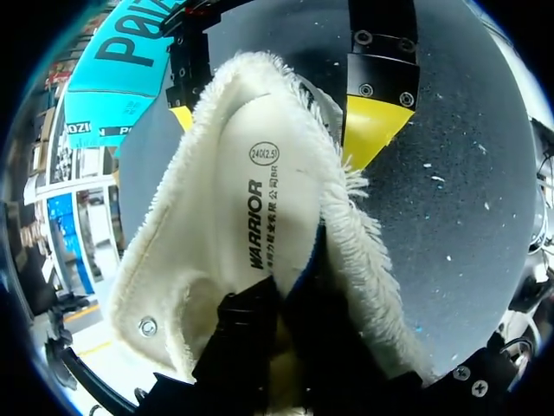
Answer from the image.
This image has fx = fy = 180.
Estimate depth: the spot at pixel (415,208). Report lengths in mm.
75 mm

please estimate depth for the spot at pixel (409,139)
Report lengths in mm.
70 mm

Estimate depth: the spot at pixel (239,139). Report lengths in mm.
87 mm

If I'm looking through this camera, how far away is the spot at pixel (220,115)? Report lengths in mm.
79 mm

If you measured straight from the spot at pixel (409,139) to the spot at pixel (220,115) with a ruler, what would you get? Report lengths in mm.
96 mm

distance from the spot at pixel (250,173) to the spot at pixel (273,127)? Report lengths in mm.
26 mm

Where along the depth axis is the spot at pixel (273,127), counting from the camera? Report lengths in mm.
81 mm

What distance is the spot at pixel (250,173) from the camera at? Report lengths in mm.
90 mm

